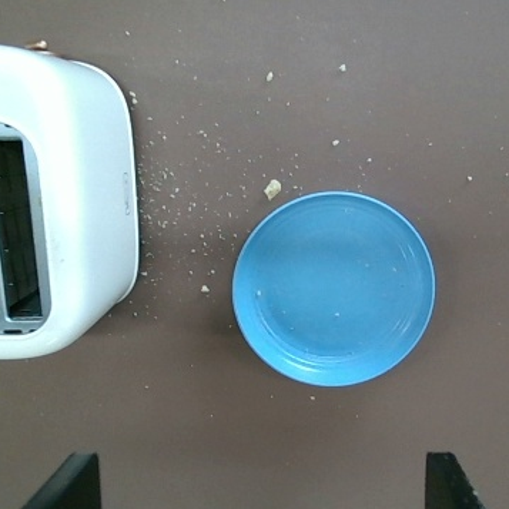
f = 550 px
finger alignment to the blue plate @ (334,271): 4 centimetres to the right; 1 centimetre up.
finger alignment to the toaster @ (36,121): 16 centimetres to the left; 13 centimetres up.
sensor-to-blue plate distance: 55 centimetres.
